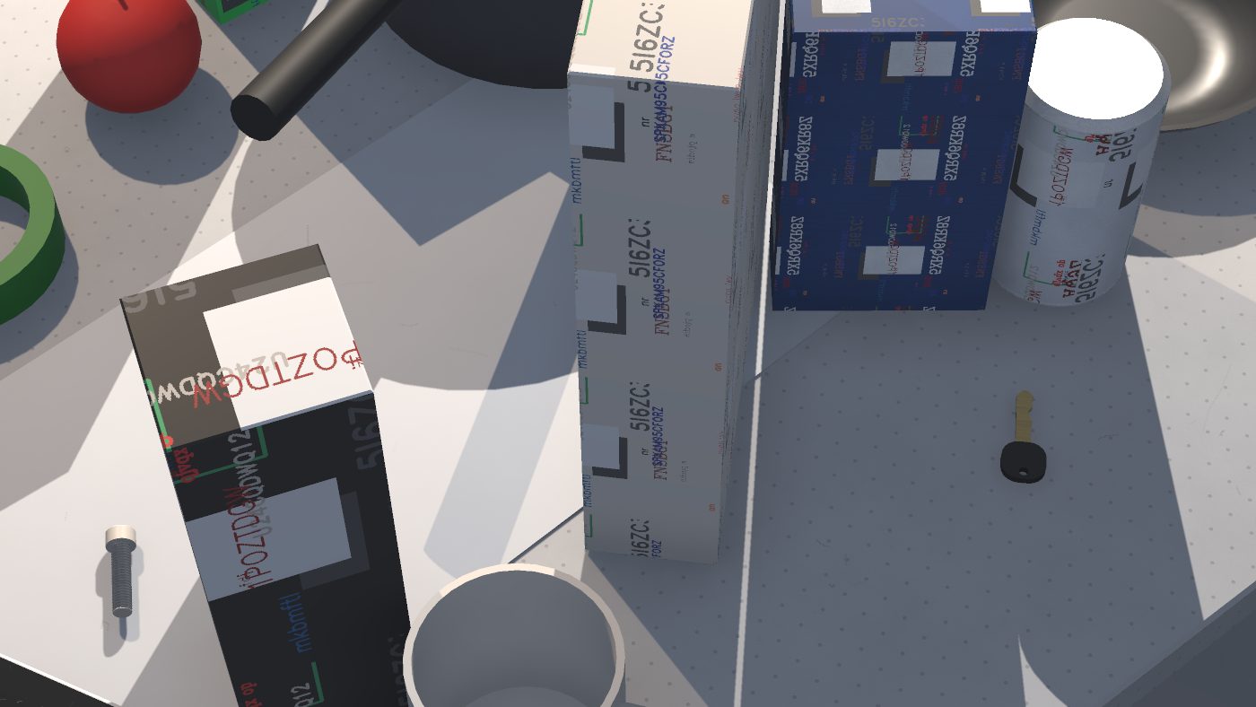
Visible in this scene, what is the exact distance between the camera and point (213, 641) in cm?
93.1

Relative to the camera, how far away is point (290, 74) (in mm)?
926

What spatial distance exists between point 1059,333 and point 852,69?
7.35 inches

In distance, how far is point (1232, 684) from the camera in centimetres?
163.9

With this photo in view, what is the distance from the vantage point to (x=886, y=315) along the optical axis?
1031mm

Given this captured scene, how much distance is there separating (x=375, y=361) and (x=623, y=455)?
16.6 cm

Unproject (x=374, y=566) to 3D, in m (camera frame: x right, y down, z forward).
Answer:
(-0.090, 0.076, 0.819)

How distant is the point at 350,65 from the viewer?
1.126m

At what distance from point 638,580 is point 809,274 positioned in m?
0.161

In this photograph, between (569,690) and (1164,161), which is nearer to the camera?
(569,690)

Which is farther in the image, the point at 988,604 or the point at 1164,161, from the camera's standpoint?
the point at 1164,161

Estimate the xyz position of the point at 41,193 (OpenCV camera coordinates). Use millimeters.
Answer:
(-266, -73, 1045)

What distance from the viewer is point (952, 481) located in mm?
977

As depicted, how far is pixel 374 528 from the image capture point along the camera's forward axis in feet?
2.626

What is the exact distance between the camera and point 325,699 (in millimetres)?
877

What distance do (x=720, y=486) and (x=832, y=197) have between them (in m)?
0.143
